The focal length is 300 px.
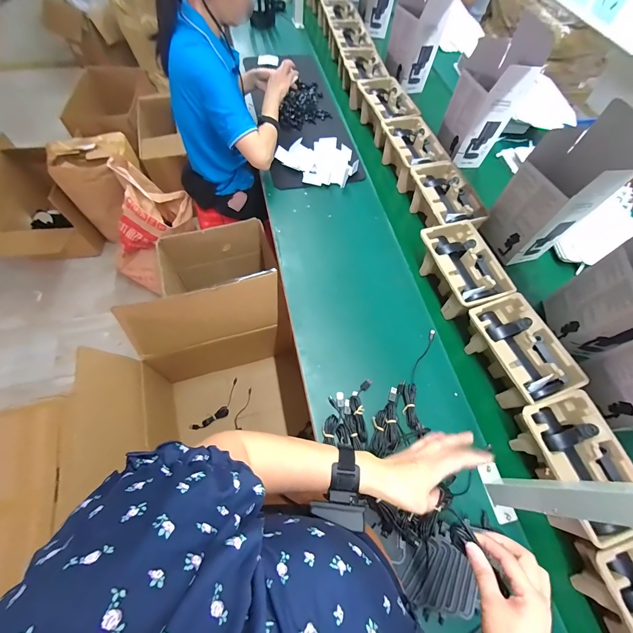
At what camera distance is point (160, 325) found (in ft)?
2.853

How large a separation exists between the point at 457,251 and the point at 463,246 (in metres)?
0.028

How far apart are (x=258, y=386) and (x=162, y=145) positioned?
4.338ft

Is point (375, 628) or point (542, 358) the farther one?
point (542, 358)

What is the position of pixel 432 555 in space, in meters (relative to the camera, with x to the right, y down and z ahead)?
(0.198, 0.407, 0.518)

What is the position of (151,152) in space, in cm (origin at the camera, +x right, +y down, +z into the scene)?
(-81.5, -81.0, 149.8)

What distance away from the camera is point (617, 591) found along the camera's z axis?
45.4cm

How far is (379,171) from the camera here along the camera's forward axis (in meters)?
1.129

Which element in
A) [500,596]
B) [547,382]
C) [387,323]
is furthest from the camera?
[387,323]

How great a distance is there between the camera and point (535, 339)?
25.59 inches

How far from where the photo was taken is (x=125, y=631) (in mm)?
138

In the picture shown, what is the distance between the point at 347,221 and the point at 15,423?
107.1cm

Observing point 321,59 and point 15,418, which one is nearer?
point 15,418

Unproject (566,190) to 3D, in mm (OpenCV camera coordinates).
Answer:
(581, -293, 707)

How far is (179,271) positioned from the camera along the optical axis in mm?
1100

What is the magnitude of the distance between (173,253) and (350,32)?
1.127m

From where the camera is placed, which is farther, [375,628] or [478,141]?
[478,141]

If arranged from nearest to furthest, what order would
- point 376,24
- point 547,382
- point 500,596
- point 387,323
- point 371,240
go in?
point 500,596
point 547,382
point 387,323
point 371,240
point 376,24

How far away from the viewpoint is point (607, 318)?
0.631 m

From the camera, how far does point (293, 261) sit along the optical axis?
81.7cm

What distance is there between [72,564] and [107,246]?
1.888 metres

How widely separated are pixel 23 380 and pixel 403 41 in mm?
2108

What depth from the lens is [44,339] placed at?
140.8 cm
